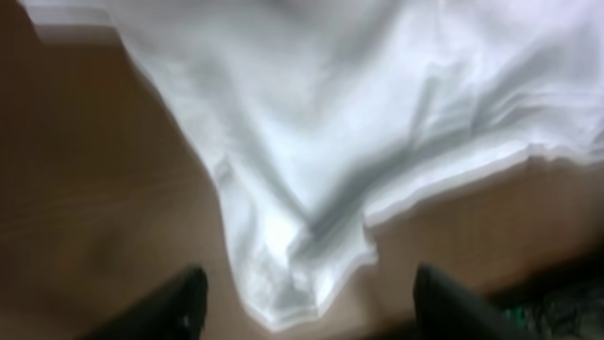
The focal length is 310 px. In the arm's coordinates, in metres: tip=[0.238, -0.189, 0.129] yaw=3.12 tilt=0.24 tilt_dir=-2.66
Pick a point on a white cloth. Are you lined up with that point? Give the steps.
White cloth: at (353, 104)
Spot straight below the gripper: (264, 153)
Offset right in the picture ≈ 0.065 m
Offset up in the picture ≈ 0.034 m
Picture right, in the arm's axes = (cos(yaw), sin(yaw)) = (cos(3.12), sin(3.12)) = (-1.000, 0.022)
Picture up, in the arm's axes = (-sin(yaw), cos(yaw)) = (-0.022, -1.000)
Move = offset right * picture right + offset up * picture up = 0.065 * (-1.000, 0.022) + 0.034 * (-0.022, -1.000) = (-0.066, -0.033) m
Goal = tip + move = (0.238, -0.189) + (-0.066, -0.033) = (0.172, -0.222) m
Distance to move = sqrt((-0.066)^2 + (-0.033)^2) = 0.074 m
Lined up (within 0.02 m)? 0.074 >= 0.02, so no
